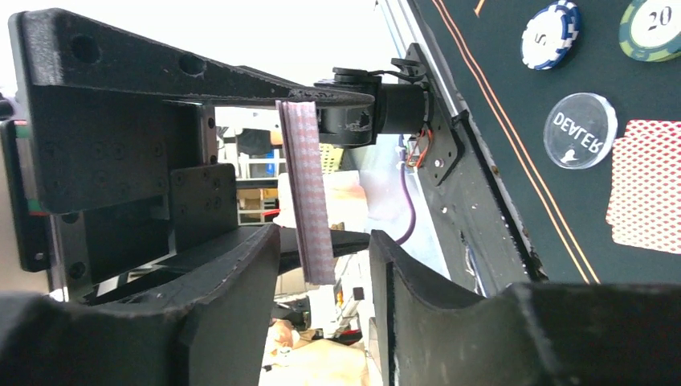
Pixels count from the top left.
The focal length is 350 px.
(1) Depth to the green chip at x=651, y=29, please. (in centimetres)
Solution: Maybe 17.8 centimetres.
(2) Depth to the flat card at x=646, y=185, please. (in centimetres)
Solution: Maybe 18.9 centimetres.
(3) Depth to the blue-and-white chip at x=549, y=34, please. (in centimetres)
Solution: Maybe 23.4 centimetres.
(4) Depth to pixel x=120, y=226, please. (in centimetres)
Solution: Maybe 14.3 centimetres.
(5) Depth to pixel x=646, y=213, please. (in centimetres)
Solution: Maybe 18.9 centimetres.
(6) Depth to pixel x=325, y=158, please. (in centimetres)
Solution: Maybe 86.2 centimetres.
